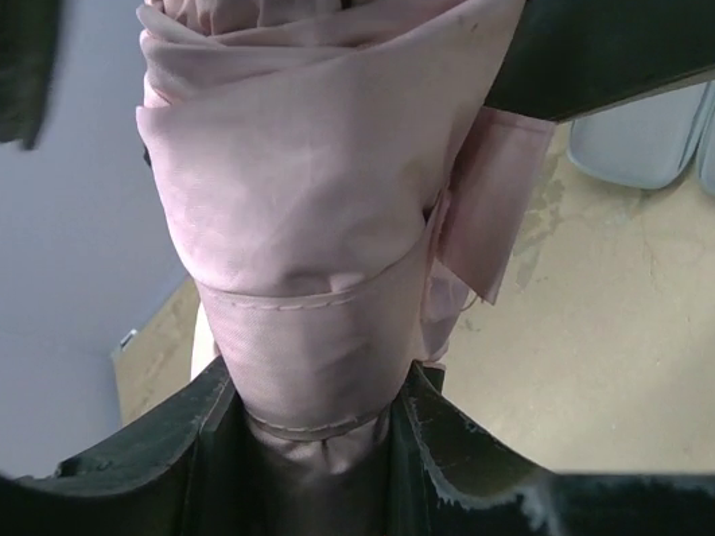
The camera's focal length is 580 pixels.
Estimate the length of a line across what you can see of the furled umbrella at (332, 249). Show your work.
Real span ≈ 5.8 cm
Opposite edges: (177, 249), (511, 249)
Apparent span = 511 − 177 = 334 px
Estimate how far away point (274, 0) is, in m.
0.074
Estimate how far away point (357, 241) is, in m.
0.082
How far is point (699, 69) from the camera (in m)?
0.090
